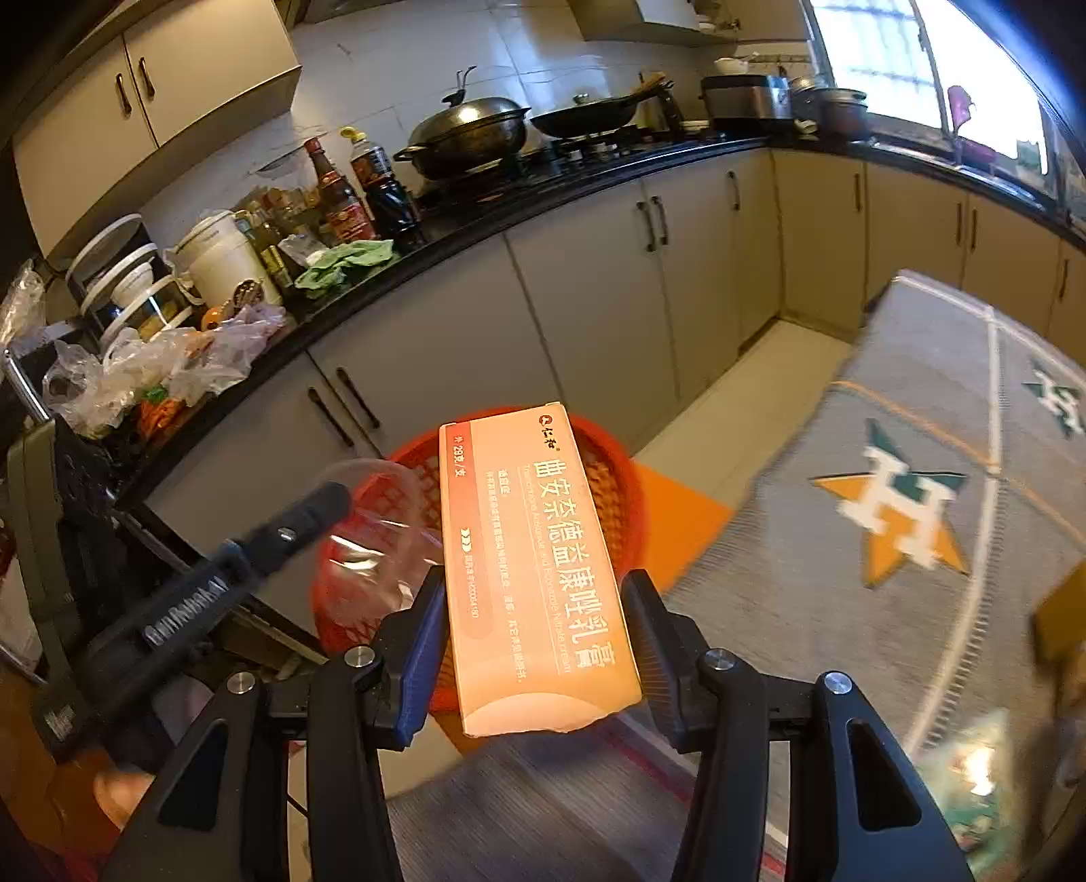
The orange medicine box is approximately 1.8 inches in width.
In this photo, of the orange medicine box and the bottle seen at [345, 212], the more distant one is the bottle.
